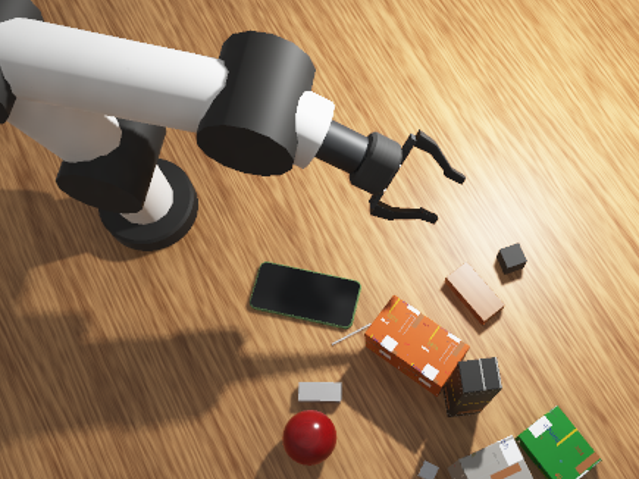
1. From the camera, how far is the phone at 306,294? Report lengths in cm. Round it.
98 centimeters
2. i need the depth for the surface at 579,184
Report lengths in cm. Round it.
102 centimeters
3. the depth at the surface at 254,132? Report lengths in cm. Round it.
70 centimeters
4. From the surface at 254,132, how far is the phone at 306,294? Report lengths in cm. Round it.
34 centimeters
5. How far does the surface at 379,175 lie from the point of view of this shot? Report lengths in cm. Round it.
78 centimeters
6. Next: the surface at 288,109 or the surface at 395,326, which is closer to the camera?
The surface at 288,109
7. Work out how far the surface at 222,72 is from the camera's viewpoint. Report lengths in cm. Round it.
73 centimeters
